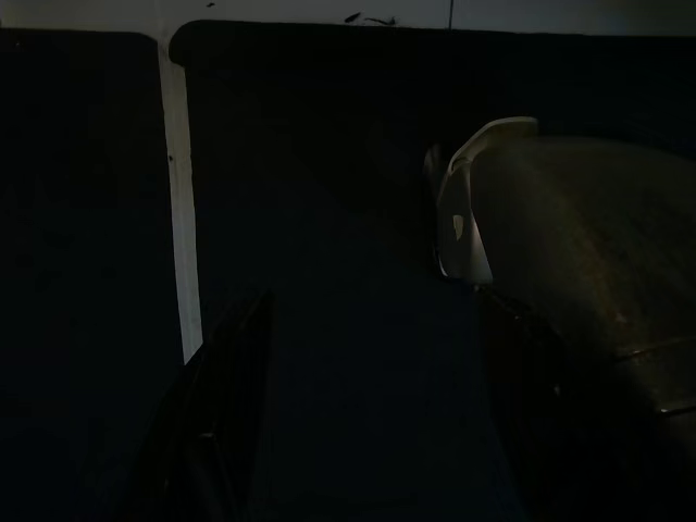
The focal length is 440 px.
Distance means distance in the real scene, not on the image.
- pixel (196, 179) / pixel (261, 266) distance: 3.8 inches.
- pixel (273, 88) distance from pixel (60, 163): 8.1 inches.
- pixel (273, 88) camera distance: 14.4 inches.
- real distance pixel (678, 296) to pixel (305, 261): 12.7 inches.
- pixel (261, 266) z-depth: 15.5 inches.
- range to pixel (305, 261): 15.4 inches.
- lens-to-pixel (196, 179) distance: 15.1 inches.
